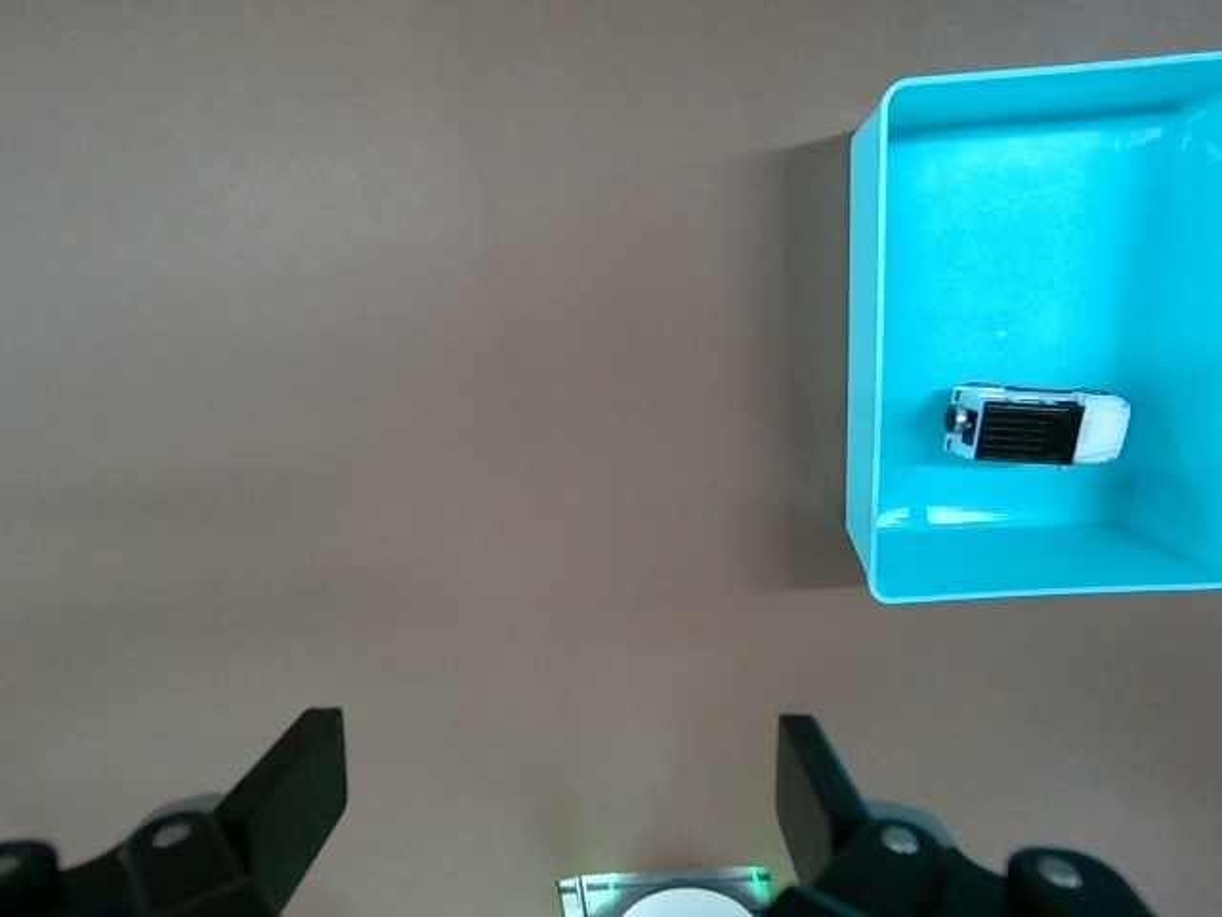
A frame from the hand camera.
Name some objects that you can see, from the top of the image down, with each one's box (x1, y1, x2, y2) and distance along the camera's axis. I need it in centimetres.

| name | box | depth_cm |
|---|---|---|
| blue plastic bin | [846, 52, 1222, 602] | 50.7 |
| white toy car | [943, 384, 1130, 466] | 50.3 |

